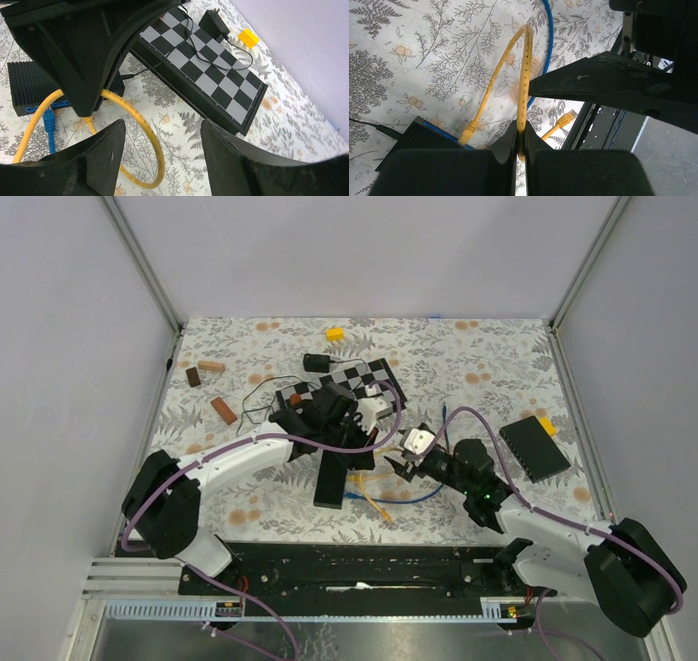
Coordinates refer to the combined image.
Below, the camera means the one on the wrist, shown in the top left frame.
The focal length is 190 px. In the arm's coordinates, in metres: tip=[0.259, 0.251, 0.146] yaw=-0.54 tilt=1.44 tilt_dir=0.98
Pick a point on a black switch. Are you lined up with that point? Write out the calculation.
Black switch: at (30, 86)
Going straight down, the gripper lands at: (126, 164)
Offset right in the image ≈ -0.136 m
Offset up in the image ≈ 0.077 m
Image right, in the arm's axes = (cos(yaw), sin(yaw)) = (cos(-0.54), sin(-0.54)) = (0.858, -0.514)
Image up, in the arm's axes = (-sin(yaw), cos(yaw)) = (0.514, 0.858)
Move = offset right * image right + offset up * image up = -0.136 * (0.858, -0.514) + 0.077 * (0.514, 0.858) = (-0.077, 0.136) m
Target = tip + move = (0.259, 0.251) + (-0.077, 0.136) = (0.182, 0.387) m
Distance to move = sqrt((-0.077)^2 + 0.136^2) = 0.156 m
Lined up (within 0.02 m)? 0.156 >= 0.02, so no
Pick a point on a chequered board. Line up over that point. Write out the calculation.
Chequered board: at (204, 75)
Going straight down, the gripper lands at: (126, 164)
Offset right in the image ≈ 0.120 m
Offset up in the image ≈ 0.158 m
Image right, in the arm's axes = (cos(yaw), sin(yaw)) = (cos(-0.54), sin(-0.54)) = (0.858, -0.514)
Image up, in the arm's axes = (-sin(yaw), cos(yaw)) = (0.514, 0.858)
Move = offset right * image right + offset up * image up = 0.120 * (0.858, -0.514) + 0.158 * (0.514, 0.858) = (0.184, 0.074) m
Target = tip + move = (0.259, 0.251) + (0.184, 0.074) = (0.443, 0.325) m
Distance to move = sqrt(0.184^2 + 0.074^2) = 0.198 m
Lined up before moving (within 0.02 m)? 0.198 >= 0.02, so no
